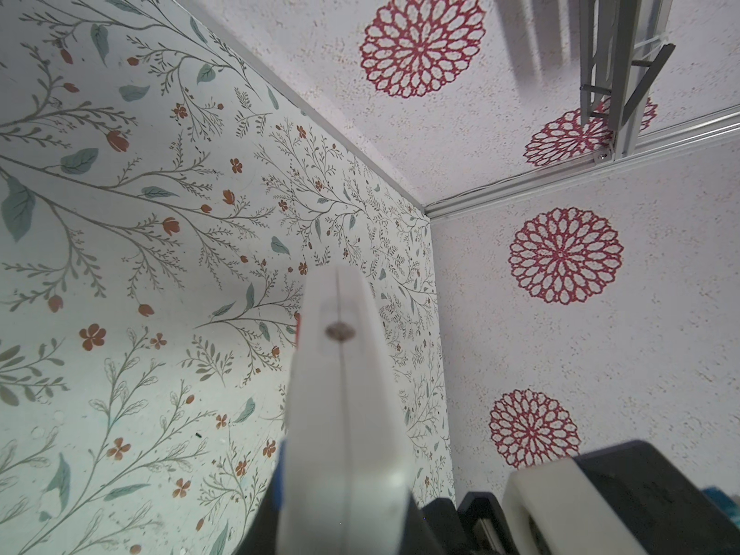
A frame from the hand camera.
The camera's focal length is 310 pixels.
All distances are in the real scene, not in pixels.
| Distance (the point at (553, 485), the point at (46, 69)) | 37 centimetres |
| Distance (the point at (512, 492), the point at (294, 136)) | 44 centimetres |
| Distance (the point at (5, 212), the point at (318, 52)) | 40 centimetres |
| more distant of the point at (46, 69) / the point at (318, 52) | The point at (318, 52) |
| the point at (294, 136) distance to camera | 43 centimetres |
